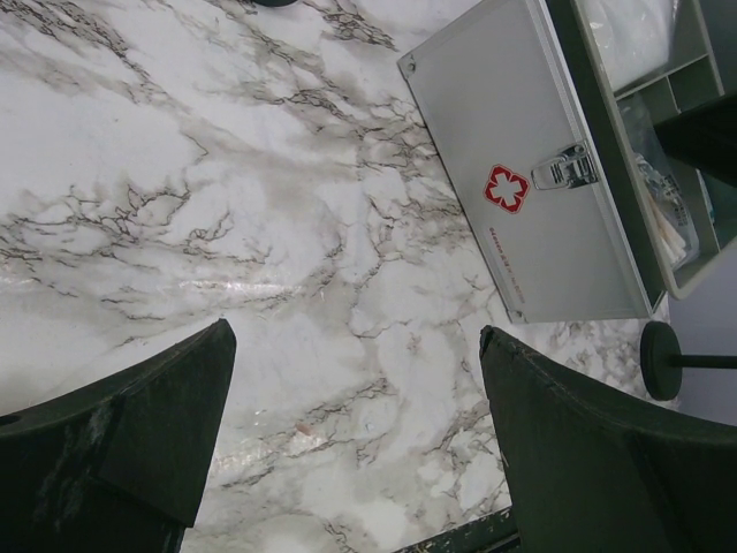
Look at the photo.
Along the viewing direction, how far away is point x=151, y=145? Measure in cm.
Approximately 23.5 centimetres.

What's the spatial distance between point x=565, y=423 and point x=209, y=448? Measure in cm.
Approximately 9.7 centimetres.

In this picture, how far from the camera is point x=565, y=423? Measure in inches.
Approximately 3.3 inches.

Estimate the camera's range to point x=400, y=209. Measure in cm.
Approximately 34.5 centimetres.

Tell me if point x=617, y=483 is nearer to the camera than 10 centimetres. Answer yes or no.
Yes.

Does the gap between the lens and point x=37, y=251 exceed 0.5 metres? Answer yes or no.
No.

